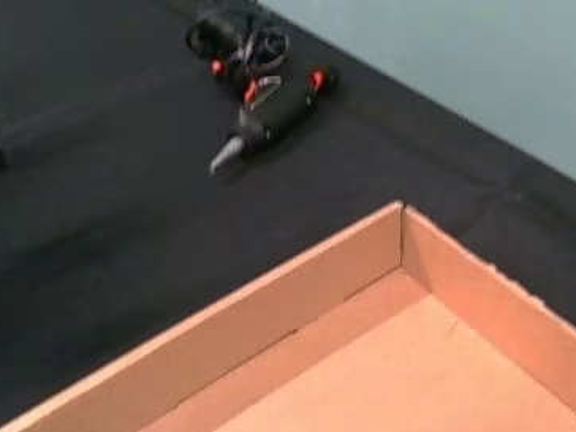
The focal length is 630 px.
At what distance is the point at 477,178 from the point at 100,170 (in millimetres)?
233

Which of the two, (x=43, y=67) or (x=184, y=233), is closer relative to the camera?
(x=184, y=233)

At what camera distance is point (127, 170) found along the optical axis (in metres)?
0.404

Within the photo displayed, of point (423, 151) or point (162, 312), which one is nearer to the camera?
point (162, 312)

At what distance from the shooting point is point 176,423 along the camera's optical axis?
0.260 m

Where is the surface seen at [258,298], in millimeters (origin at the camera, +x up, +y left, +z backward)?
(-36, 12, -266)

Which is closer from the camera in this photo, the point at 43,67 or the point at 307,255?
the point at 307,255

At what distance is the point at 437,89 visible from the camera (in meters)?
0.850

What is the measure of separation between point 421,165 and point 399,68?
55.6 cm

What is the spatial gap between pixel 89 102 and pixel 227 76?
11.0 cm

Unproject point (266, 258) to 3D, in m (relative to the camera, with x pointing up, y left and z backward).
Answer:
(-0.023, 0.011, -0.334)

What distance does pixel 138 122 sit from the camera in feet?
1.453

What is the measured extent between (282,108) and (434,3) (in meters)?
0.464

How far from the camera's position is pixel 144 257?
13.50 inches

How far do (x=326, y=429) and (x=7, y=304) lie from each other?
18.2 centimetres

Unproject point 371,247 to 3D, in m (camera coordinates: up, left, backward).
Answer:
(-0.015, -0.039, -0.294)

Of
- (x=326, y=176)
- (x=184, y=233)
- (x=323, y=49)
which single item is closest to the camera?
(x=184, y=233)

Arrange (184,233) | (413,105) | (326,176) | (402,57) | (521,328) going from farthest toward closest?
(402,57) → (413,105) → (326,176) → (184,233) → (521,328)

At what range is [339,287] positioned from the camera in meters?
0.294

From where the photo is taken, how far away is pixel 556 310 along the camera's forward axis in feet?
0.943

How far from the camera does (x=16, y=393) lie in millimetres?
282

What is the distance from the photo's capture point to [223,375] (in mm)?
276

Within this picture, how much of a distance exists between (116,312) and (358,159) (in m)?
0.172
